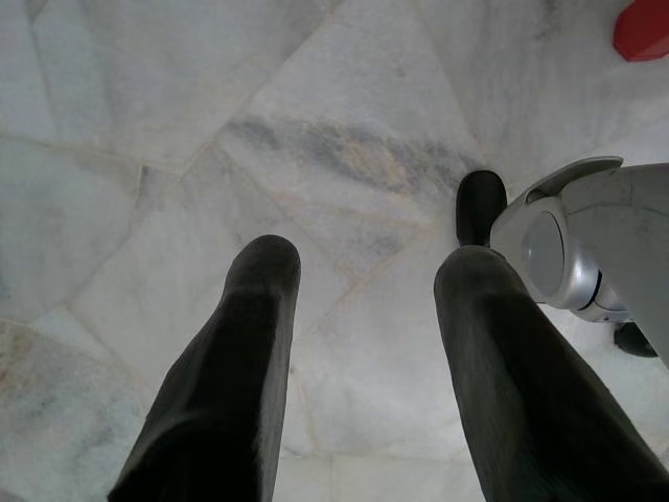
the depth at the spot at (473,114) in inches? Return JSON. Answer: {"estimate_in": 23.4}
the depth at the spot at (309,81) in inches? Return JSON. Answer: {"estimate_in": 24.1}
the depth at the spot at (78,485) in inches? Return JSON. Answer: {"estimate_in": 29.8}
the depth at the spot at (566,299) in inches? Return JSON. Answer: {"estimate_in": 10.9}
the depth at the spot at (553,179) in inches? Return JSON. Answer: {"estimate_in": 12.5}
